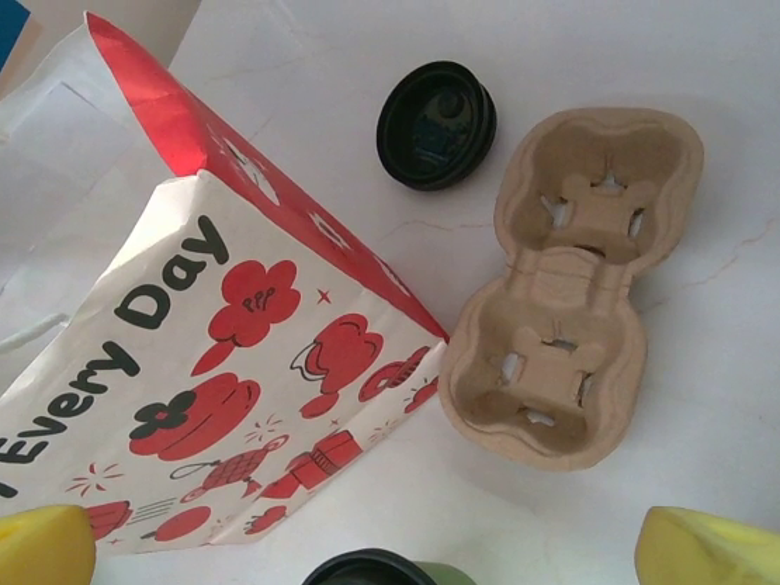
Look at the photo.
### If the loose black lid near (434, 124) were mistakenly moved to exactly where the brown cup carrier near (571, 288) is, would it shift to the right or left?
right

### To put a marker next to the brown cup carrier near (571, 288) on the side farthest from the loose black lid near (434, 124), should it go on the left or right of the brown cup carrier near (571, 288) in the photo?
right

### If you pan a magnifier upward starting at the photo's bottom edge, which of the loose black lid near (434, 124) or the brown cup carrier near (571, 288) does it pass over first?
the brown cup carrier

